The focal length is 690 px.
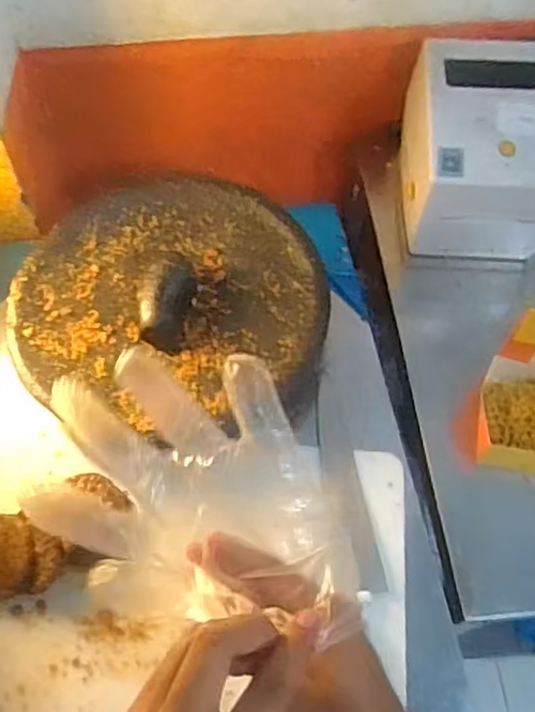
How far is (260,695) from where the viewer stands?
0.304 meters

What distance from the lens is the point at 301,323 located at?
0.753 meters

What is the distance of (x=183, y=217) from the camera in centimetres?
83.1

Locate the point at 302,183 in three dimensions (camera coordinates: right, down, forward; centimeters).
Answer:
(4.7, -24.5, 97.9)

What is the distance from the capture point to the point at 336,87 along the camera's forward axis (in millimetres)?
898

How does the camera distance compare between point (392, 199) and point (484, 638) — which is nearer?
point (392, 199)

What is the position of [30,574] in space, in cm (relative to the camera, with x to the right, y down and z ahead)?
(-23.0, 21.1, 65.0)

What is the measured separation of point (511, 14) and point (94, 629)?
846 mm

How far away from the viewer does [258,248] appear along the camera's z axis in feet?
2.673

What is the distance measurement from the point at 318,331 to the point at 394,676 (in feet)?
1.151

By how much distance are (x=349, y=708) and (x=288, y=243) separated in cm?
55.1

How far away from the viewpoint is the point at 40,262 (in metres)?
0.786

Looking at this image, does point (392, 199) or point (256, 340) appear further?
point (392, 199)

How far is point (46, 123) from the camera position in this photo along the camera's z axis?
2.797 feet

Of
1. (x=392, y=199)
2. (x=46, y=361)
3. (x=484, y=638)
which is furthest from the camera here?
(x=484, y=638)

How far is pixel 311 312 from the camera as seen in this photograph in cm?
75.8

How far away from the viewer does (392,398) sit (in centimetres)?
77.6

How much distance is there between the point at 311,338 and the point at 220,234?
0.590 ft

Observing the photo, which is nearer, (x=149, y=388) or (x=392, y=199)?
(x=149, y=388)

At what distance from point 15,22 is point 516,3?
596 millimetres

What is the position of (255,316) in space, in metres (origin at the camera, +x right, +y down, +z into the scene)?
(-0.016, -0.044, 0.775)

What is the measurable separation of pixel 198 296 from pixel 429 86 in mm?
351

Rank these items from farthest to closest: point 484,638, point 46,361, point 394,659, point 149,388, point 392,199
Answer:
point 484,638 > point 392,199 > point 46,361 > point 394,659 > point 149,388
